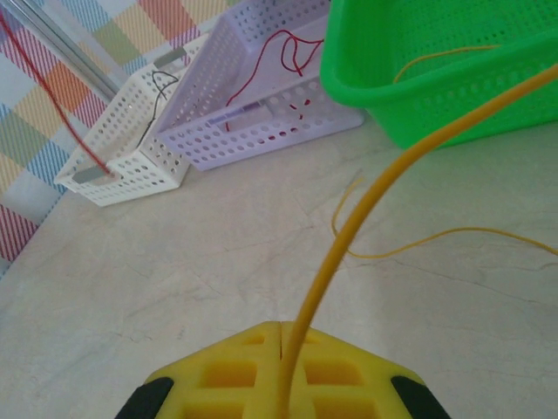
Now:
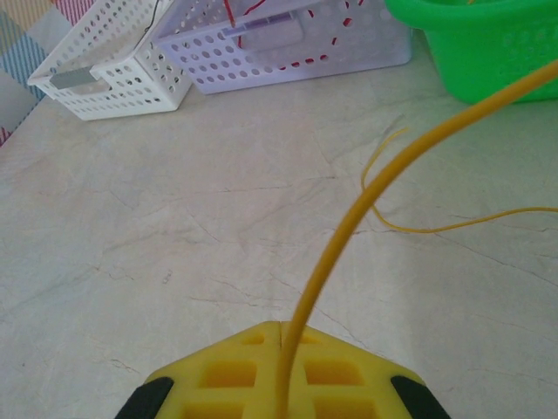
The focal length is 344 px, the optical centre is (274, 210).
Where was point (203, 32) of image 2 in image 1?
[194, 123]
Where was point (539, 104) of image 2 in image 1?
[465, 144]
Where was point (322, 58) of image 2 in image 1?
[292, 130]
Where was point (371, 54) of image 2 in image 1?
[331, 122]
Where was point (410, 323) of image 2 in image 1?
[384, 341]
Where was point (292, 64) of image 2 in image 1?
[269, 138]
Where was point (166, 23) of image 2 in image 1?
[165, 118]
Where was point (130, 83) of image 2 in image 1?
[138, 171]
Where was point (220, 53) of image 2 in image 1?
[209, 137]
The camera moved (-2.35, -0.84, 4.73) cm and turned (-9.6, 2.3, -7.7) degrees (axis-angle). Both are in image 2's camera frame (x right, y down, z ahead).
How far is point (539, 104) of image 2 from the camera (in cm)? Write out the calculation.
Match in image 1: (465, 144)
Lens distortion: small
With the camera's turn undone = (465, 144) rotated by (9.6, -2.3, 7.7) degrees = (466, 110)
Shift in x = 466 − 539 = -73 px
Pixels from centre = 466 − 274 = 192 px
Depth = (focal length × move right − pixels from centre × move ahead) / shift = (344 × (-2.35) − 192 × 4.73) / (-73) = (-808.4 − 908.16) / (-73) = -1716.56 / (-73) = 23.5 cm
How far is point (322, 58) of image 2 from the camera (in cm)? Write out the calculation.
Match in image 1: (292, 130)
Lens distortion: small
With the camera's turn undone = (292, 130) rotated by (9.6, -2.3, 7.7) degrees = (294, 69)
Shift in x = 294 − 322 = -28 px
Pixels from centre = 294 − 274 = 20 px
Depth = (focal length × move right − pixels from centre × move ahead) / shift = (344 × (-2.35) − 20 × 4.73) / (-28) = (-808.4 − 94.6) / (-28) = -903 / (-28) = 32.2 cm
